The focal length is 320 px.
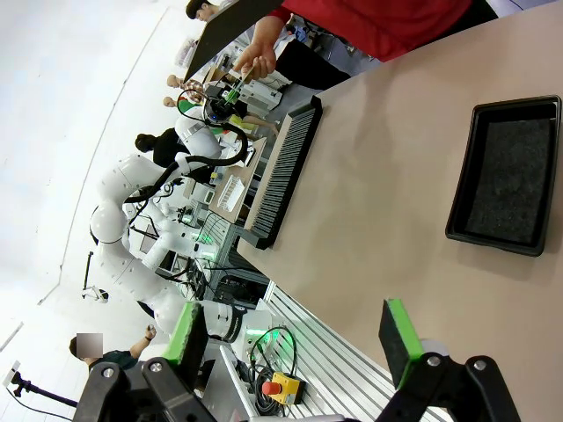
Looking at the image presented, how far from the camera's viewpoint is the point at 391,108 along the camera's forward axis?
596 millimetres

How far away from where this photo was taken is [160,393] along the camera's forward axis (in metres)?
0.093

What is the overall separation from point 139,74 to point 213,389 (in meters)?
4.759

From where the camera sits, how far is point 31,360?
8.050 ft

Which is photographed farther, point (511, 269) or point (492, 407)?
point (511, 269)

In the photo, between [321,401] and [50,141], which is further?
[50,141]

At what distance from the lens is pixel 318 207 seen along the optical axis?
2.426ft

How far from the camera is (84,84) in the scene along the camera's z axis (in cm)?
395.5

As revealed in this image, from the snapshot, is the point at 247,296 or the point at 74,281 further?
the point at 74,281

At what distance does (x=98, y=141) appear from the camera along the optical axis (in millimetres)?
4248

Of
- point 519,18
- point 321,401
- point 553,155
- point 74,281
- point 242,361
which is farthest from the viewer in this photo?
point 74,281

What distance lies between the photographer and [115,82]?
4.182 metres

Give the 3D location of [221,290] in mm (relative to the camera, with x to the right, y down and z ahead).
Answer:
(-462, 547, 2298)

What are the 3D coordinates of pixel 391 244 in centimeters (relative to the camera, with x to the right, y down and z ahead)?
(17.2, 4.3, 48.3)

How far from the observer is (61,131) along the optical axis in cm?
393.0

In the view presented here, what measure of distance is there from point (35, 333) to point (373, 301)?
14.095 ft

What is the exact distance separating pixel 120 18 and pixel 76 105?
1602mm

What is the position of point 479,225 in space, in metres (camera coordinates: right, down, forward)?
(0.238, 0.010, 0.332)

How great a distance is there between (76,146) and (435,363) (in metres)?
5.283

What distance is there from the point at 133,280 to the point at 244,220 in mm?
1307

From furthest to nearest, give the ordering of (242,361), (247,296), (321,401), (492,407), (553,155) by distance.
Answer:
(247,296) > (242,361) > (321,401) > (553,155) > (492,407)

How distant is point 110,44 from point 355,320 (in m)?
5.383

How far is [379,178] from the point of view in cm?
56.6
